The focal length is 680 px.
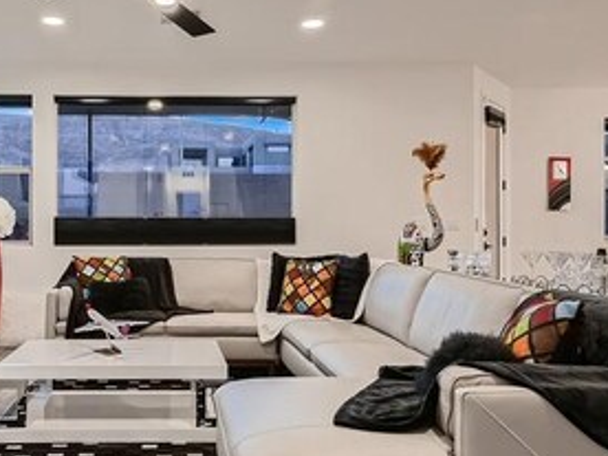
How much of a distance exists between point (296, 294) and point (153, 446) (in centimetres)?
204

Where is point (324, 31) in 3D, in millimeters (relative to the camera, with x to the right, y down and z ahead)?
(131, -1543, 5476)

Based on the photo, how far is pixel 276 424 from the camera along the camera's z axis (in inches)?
84.6

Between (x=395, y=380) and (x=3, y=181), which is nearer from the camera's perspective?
(x=395, y=380)

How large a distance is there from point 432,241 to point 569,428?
3.29m

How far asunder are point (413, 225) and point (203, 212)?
200 cm

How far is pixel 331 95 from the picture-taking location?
653 centimetres

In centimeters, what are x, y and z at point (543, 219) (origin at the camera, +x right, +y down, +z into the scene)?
(255, -9, 810)

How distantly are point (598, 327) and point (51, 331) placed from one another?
3.49 metres

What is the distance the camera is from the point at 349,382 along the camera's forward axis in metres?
2.76

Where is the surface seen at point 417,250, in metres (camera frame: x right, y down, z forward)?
(0.80, 0.17, 5.26)

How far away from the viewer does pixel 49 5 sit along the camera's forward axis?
176 inches

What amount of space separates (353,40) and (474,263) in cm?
208

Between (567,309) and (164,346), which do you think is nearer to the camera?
(567,309)

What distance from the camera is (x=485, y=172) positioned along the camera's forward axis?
24.7 feet

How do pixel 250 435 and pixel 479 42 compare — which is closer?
pixel 250 435

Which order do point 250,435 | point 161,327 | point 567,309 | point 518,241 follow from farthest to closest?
point 518,241 > point 161,327 > point 567,309 > point 250,435

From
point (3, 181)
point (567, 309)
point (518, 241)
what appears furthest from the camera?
point (518, 241)

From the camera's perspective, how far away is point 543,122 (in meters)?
8.09

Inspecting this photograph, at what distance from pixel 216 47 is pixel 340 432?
438cm

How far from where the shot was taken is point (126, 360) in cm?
340

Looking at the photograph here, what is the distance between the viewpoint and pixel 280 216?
6503 mm

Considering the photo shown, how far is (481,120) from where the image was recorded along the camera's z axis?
697 cm
